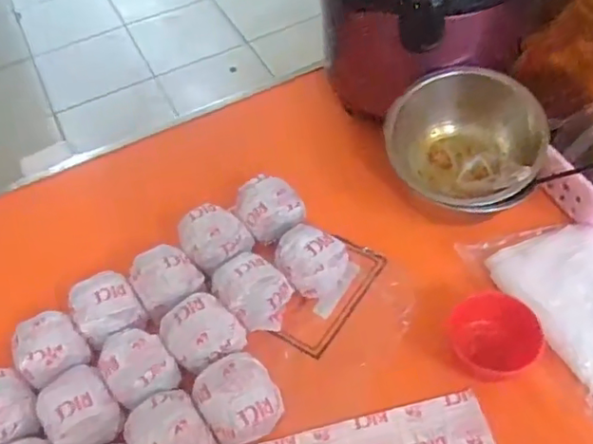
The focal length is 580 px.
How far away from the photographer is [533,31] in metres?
0.692

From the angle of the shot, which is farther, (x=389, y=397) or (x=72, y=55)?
(x=72, y=55)

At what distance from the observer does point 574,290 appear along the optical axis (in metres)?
0.559

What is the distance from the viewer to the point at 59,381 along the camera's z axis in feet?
1.879

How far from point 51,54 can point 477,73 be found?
238.4cm

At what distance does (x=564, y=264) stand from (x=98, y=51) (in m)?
2.444

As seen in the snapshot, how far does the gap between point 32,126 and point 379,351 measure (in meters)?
2.191

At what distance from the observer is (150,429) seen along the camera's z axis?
53.1 cm

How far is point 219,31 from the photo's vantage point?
257.1 cm

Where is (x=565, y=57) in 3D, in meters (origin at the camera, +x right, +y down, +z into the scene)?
(0.315, -0.192, 0.687)

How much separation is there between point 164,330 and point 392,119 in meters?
0.350

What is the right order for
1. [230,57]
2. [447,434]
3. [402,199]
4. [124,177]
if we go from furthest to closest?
[230,57]
[124,177]
[402,199]
[447,434]

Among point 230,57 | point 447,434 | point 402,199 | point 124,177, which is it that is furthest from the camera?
point 230,57

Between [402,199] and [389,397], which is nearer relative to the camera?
[389,397]

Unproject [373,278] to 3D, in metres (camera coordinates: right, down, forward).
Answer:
(0.088, 0.065, 0.665)

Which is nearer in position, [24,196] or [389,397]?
[389,397]

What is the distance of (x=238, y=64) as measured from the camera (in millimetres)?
2380

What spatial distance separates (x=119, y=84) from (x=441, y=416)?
2.278 meters

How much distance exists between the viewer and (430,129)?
27.79 inches

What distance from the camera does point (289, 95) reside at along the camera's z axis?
88.6cm

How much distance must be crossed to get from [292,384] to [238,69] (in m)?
1.901

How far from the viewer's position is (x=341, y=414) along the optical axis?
58.4 cm

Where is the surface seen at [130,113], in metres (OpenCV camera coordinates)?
(-0.644, -0.420, 2.325)
